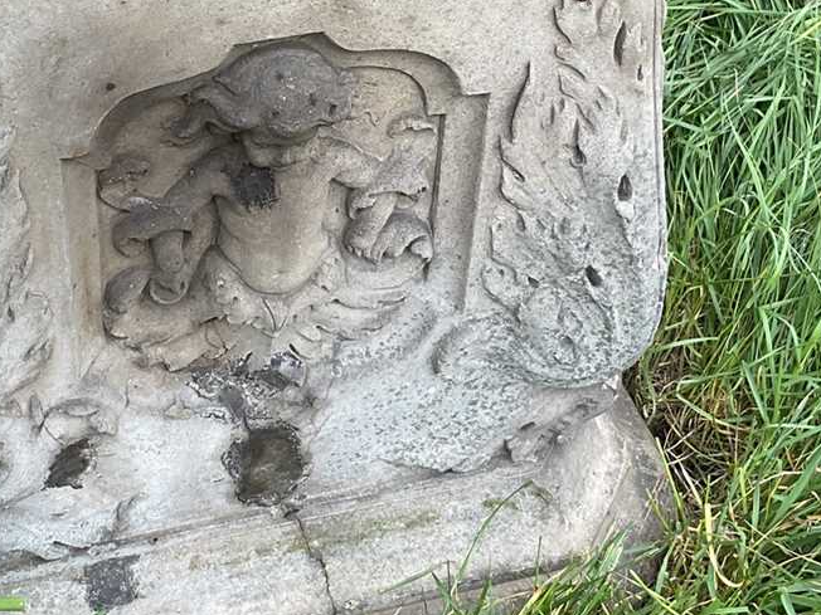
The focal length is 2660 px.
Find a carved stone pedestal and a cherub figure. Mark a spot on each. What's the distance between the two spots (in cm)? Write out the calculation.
Carved stone pedestal: at (252, 211), depth ≈ 151.2 cm
Cherub figure: at (267, 216), depth ≈ 151.4 cm
Offset in the image plane ≈ 0.9 cm
Depth offset = 151.4 − 151.2 = 0.2 cm
Distance = √(offset in the image plane² + depth offset²) = √(0.9² + 0.2²) = 0.9 cm
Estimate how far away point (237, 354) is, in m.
1.575
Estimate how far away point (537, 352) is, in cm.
160.0
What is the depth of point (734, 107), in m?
1.884
